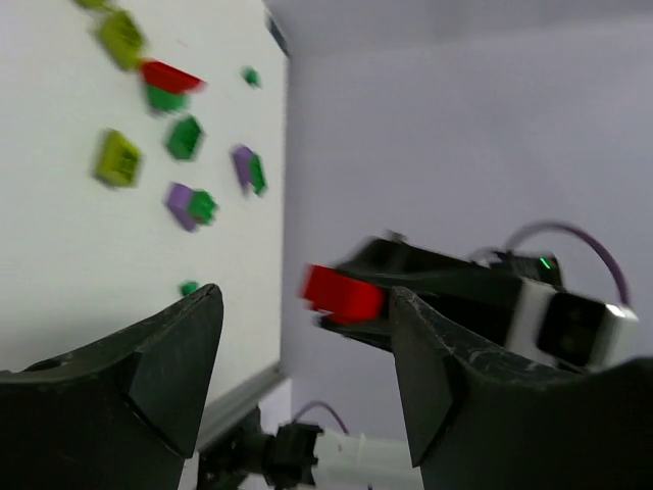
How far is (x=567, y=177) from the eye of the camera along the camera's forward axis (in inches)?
31.23

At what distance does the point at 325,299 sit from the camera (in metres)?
0.210

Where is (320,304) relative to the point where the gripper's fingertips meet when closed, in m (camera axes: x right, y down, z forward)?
(0.006, 0.013, 0.062)

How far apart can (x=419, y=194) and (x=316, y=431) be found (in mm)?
521

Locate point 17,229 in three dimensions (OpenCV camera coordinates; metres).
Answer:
(-0.229, -0.015, 0.301)

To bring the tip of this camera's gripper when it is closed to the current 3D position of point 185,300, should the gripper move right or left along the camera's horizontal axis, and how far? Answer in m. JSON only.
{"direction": "left", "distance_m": 0.036}

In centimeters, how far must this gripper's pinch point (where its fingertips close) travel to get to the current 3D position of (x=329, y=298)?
6.1

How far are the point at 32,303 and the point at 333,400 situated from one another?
0.706 m

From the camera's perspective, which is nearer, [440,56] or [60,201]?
[60,201]

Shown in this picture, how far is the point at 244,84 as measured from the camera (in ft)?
2.211

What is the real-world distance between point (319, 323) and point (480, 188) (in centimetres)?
72.3

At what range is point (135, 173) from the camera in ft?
1.297

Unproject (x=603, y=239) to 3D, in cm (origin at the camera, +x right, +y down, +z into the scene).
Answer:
(55.5, -1.8, 77.3)

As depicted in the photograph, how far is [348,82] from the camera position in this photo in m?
0.909

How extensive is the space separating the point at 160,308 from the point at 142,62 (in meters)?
0.272

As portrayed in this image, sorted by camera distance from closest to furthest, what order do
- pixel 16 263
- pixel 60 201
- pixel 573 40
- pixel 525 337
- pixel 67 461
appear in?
pixel 67 461 → pixel 525 337 → pixel 16 263 → pixel 60 201 → pixel 573 40

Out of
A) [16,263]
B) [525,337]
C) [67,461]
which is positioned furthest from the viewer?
[16,263]

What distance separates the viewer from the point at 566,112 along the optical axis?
79.8cm

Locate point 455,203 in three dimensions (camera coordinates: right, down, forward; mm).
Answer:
(289, -95, 845)

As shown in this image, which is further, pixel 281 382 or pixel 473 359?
pixel 281 382

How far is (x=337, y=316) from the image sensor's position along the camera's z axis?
209 millimetres

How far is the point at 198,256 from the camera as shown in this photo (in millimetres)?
548

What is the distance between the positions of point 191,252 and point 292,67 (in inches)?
23.85

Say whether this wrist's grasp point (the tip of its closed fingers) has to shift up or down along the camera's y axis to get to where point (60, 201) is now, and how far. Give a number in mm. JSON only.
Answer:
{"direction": "up", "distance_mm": 57}

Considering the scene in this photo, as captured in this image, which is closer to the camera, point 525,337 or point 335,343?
point 525,337

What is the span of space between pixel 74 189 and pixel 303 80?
701 millimetres

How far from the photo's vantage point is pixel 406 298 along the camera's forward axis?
0.126m
